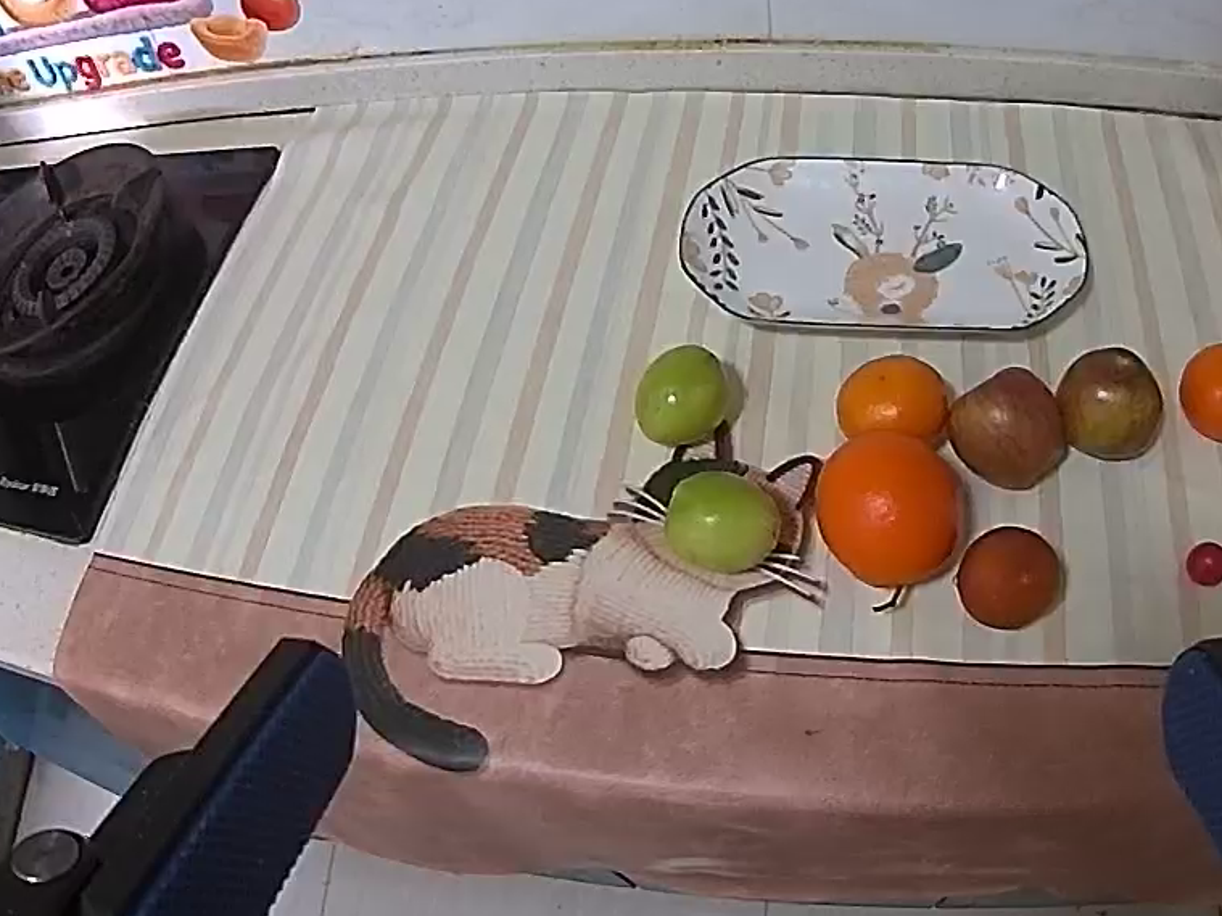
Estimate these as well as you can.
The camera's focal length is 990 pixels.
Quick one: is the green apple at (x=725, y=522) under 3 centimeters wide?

No.

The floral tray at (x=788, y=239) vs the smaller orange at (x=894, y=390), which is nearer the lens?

The nearer one is the smaller orange.

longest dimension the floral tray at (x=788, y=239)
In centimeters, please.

Somewhere around 28.3 centimeters.

